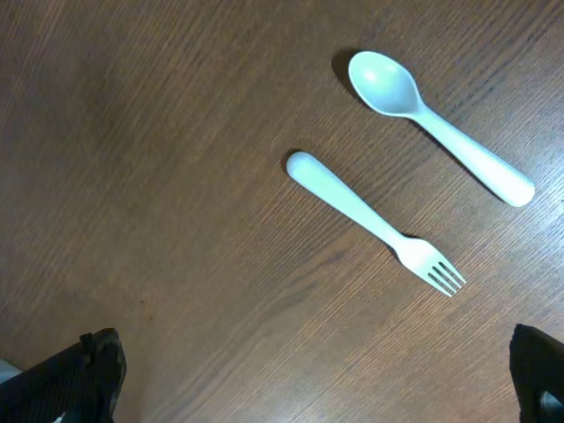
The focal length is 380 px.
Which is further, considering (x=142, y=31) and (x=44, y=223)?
(x=44, y=223)

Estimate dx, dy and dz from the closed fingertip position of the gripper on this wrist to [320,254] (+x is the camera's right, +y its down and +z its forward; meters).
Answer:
(0.025, 0.000, 0.209)

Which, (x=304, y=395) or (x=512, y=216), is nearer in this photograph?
(x=512, y=216)

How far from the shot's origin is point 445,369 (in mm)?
314

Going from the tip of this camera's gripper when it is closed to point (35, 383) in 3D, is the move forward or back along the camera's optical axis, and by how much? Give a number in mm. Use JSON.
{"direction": "back", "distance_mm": 24}

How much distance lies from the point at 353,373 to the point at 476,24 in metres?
0.287

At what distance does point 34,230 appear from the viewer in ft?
1.119

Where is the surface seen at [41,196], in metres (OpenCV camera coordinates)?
(-0.200, -0.012, 0.331)

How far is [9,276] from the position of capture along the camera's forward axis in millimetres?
359

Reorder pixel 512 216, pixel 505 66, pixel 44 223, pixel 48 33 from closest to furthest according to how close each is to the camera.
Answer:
1. pixel 505 66
2. pixel 512 216
3. pixel 48 33
4. pixel 44 223

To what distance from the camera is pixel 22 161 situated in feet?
1.064

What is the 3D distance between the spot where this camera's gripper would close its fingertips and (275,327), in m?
0.243

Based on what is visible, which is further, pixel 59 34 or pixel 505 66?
pixel 59 34

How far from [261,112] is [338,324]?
183 mm

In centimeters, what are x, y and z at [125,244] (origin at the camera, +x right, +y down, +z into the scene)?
(-13.2, 2.8, 33.0)

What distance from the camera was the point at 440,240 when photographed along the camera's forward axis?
0.285 meters

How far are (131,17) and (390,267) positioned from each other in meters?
0.268

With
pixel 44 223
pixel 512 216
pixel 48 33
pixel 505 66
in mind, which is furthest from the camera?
pixel 44 223

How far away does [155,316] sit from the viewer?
346 millimetres

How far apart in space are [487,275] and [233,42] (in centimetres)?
25.8

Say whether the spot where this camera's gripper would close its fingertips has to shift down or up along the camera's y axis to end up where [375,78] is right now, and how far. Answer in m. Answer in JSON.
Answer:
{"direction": "up", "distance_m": 0.125}

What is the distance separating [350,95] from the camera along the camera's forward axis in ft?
0.877

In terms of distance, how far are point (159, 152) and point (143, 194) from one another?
0.038m

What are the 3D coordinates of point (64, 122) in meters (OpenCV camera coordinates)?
(-0.170, -0.070, 0.309)

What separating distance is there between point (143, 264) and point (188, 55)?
0.572 ft

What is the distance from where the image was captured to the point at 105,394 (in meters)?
0.090

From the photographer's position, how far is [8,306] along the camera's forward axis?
0.369 meters
